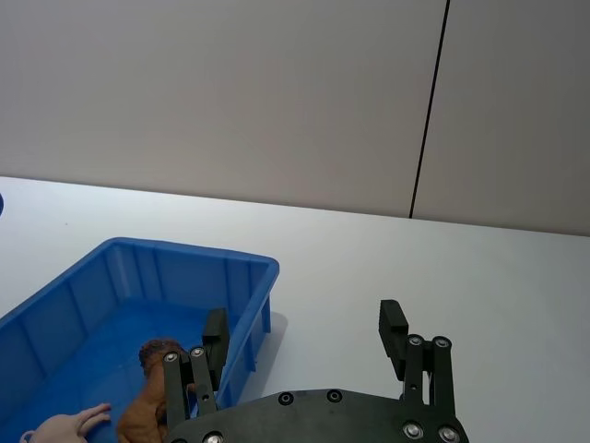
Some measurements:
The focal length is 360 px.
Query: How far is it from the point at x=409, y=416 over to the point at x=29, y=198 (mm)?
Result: 687 mm
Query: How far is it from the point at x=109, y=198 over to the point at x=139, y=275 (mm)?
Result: 295 mm
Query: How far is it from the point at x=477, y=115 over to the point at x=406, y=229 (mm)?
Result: 181 mm
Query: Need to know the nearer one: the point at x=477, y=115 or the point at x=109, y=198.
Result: the point at x=477, y=115
